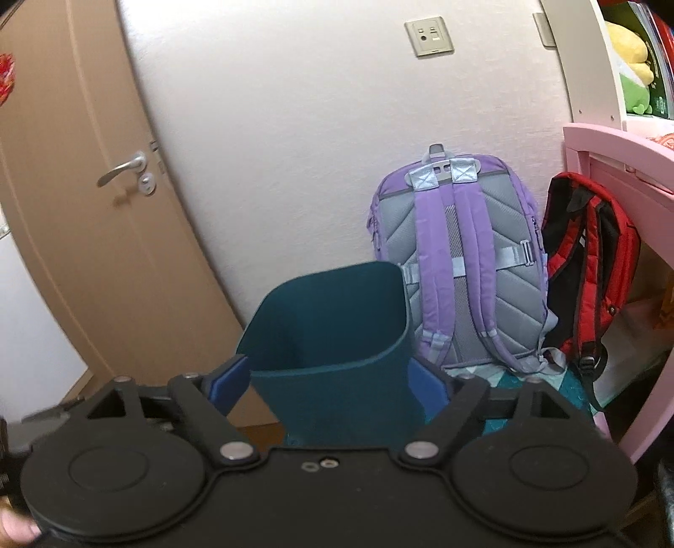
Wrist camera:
Operator: From the camera's point of view, which is nearer: the surface at <73, 218> or the surface at <399, 420>?
Robot: The surface at <399, 420>.
Operator: Find the distance between the surface at <556, 230> and the camera.
Robot: 20.8 inches.
Operator: Please estimate how far the surface at <101, 268> lies from the surface at <511, 208>.
Robot: 42.1 inches.
Operator: Can you tell how much farther the camera is from the surface at <101, 268> than from the surface at <431, 31>?
Robot: 12.3 inches.
Operator: the surface at <506, 104> further than 9 inches from cam
Robot: Yes.
Operator: Distance of the surface at <511, 208> from camera < 30 inches?
Robot: Yes.
